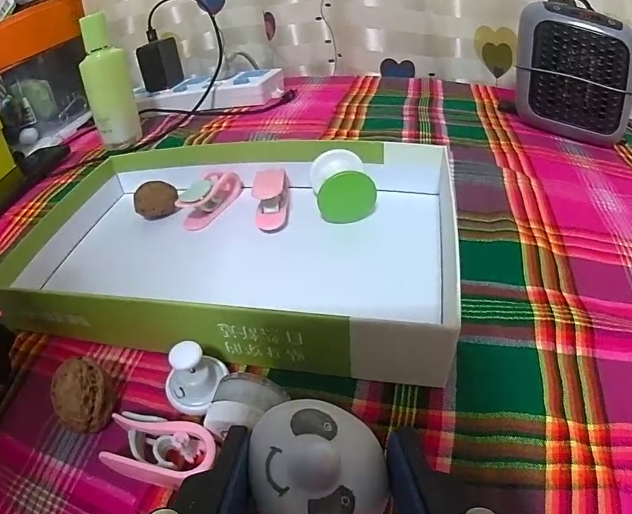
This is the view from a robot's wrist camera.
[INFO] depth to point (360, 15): 0.491 metres
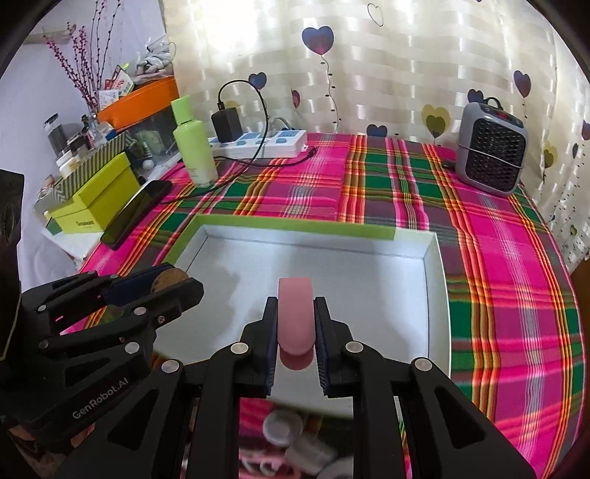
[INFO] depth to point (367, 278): 0.190 metres
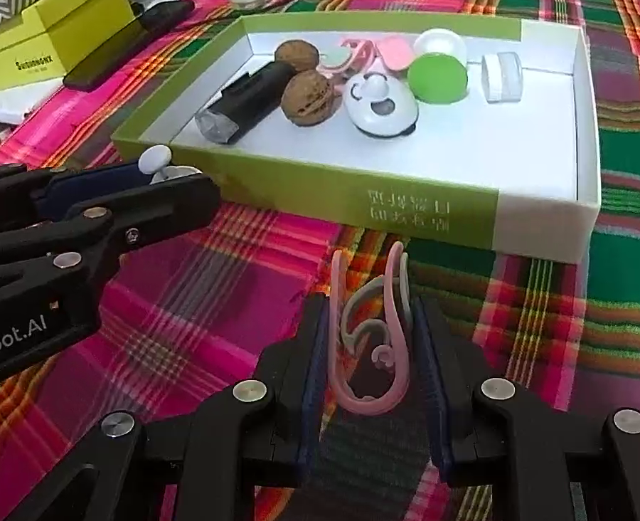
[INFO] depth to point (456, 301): 0.159 metres
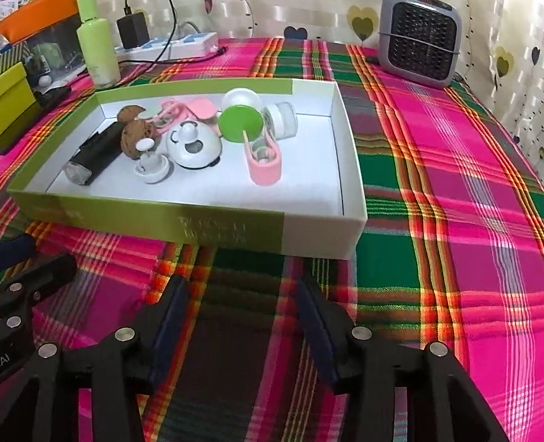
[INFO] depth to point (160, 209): 0.123 metres
